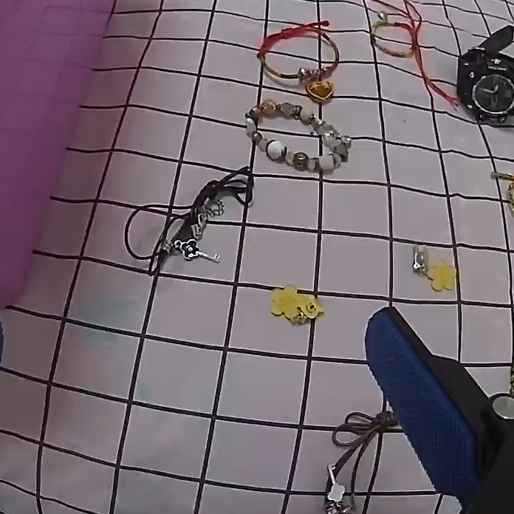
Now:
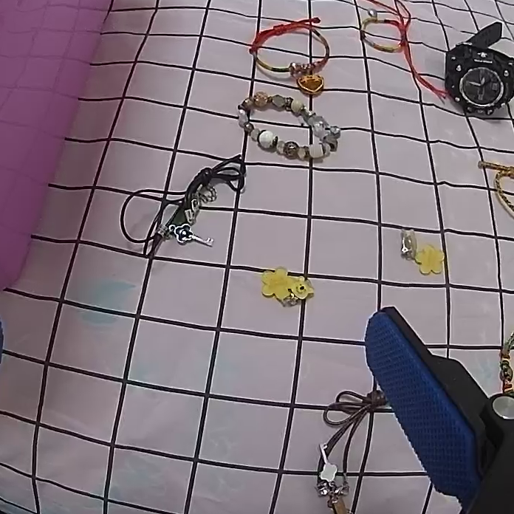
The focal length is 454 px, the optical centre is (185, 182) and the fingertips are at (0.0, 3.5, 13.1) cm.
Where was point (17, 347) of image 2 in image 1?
[19, 366]
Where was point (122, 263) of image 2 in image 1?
[127, 280]
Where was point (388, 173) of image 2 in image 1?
[399, 185]
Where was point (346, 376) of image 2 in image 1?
[356, 397]
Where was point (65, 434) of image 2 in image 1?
[69, 454]
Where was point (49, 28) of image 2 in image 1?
[50, 31]
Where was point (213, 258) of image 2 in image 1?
[220, 275]
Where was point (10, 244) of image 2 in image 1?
[11, 260]
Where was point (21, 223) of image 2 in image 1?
[23, 238]
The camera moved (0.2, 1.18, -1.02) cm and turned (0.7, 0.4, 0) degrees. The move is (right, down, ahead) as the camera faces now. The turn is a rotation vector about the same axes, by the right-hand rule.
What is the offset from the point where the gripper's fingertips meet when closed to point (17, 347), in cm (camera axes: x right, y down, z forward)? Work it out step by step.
Match in image 1: (19, 366)
Lens distortion: too large to triangulate
Estimated depth ≈ 24.9 cm
Right of the camera ≈ -10.2 cm
Down from the camera ≈ 10.0 cm
From the fingertips = (right, down, depth) - fingertips = (-10.2, 10.0, 24.9) - (0.0, 3.5, 13.1) = (-10.2, 6.5, 11.8) cm
Between the fingers? no
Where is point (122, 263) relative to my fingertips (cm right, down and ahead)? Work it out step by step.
Match in image 1: (127, 280)
Lens distortion: small
Corrected for the turn = (127, 280) rotated by (-0.7, -0.4, 0) degrees = (124, 286)
Disparity in y = 286 - 263 = 23 px
Pixels from centre = 286 - 182 = 104 px
Depth = (focal length · move down - pixels from centre · move ahead) / disparity = (454 · 1.18 - 104 · (-1.02)) / 23 = (535.72 - (-106.08)) / 23 = 641.8 / 23 = 27.9 cm
Right of the camera = (x - centre x) · depth / focal length = (122 - 185) · 27.9 / 454 = -3.9 cm
Down from the camera = (y - centre y) · depth / focal length = (263 - 182) · 27.9 / 454 = 5.0 cm
From the fingertips = (right, down, depth) - fingertips = (-3.9, 5.0, 27.9) - (0.0, 3.5, 13.1) = (-3.9, 1.5, 14.8) cm
Between the fingers? no
